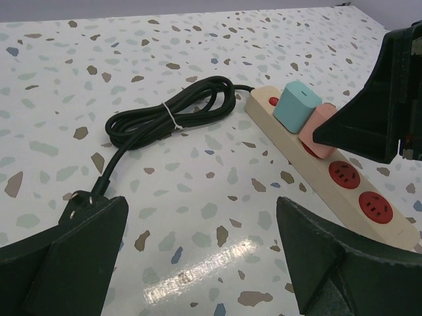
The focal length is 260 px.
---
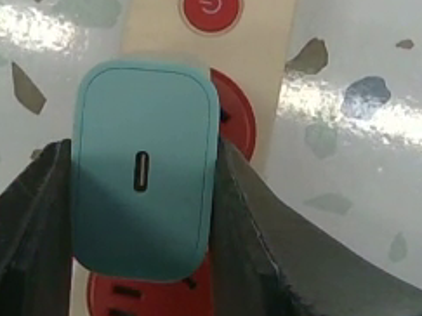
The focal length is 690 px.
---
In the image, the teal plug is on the left.
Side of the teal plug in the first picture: right.
